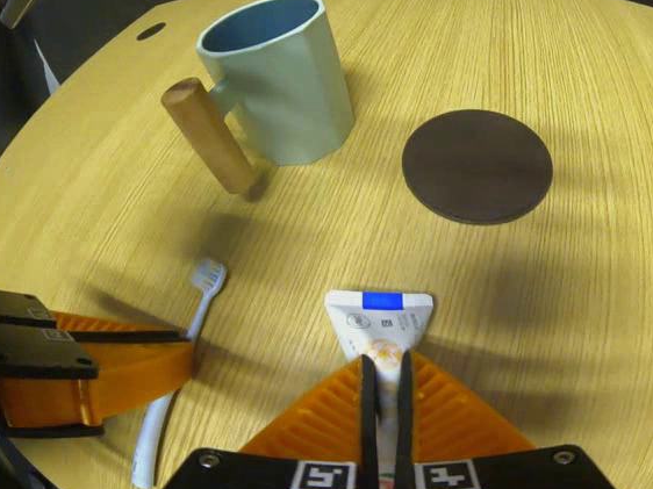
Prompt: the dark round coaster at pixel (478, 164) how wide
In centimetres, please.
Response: 8.8 centimetres wide.

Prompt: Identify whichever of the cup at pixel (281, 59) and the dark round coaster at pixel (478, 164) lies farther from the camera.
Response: The dark round coaster is more distant.

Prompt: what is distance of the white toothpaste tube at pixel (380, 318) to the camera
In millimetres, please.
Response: 154 millimetres.

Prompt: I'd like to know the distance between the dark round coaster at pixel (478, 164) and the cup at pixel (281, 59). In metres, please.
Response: Roughly 0.125 metres.

